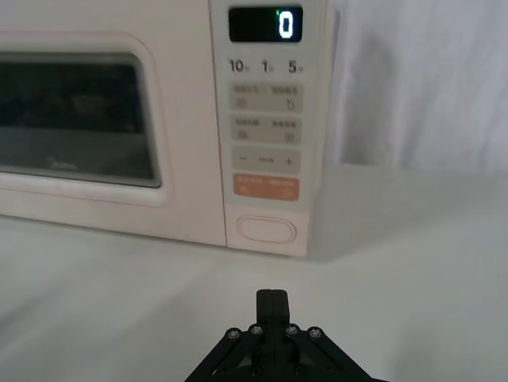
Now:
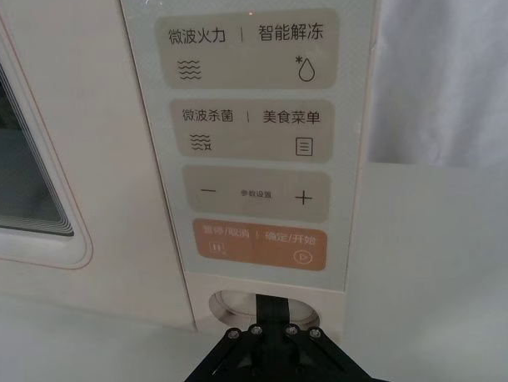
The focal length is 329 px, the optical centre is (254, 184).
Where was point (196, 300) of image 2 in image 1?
[228, 224]
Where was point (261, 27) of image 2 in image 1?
[273, 87]
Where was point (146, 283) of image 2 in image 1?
[200, 215]
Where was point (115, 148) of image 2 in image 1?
[199, 136]
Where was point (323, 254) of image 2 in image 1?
[297, 192]
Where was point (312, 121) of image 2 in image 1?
[293, 126]
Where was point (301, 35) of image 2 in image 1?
[289, 91]
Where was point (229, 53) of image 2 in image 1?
[259, 97]
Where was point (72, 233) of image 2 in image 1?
[159, 186]
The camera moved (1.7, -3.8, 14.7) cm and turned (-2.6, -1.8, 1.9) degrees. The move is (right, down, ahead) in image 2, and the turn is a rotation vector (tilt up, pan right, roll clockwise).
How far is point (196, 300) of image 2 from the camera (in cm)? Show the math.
In image 1: (228, 224)
Lens distortion: small
With the camera's turn undone = (228, 224) rotated by (2.6, 1.8, -1.9) degrees = (240, 210)
Parallax in y = 210 − 300 = -90 px
Pixels from centre = 210 − 184 = 26 px
Depth = (focal length × move down − pixels from centre × move ahead) / parallax = (329 × (-3.8) − 26 × 14.7) / (-90) = (-1250.2 − 382.2) / (-90) = -1632.4 / (-90) = 18.1 cm
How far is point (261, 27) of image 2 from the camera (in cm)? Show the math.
In image 1: (273, 87)
Lens distortion: small
With the camera's turn undone = (273, 87) rotated by (2.6, 1.8, -1.9) degrees = (280, 70)
Parallax in y = 70 − 27 = 43 px
Pixels from centre = 70 − 184 = -114 px
Depth = (focal length × move down − pixels from centre × move ahead) / parallax = (329 × (-3.8) − (-114) × 14.7) / 43 = (-1250.2 − (-1675.8)) / 43 = 425.6 / 43 = 9.9 cm
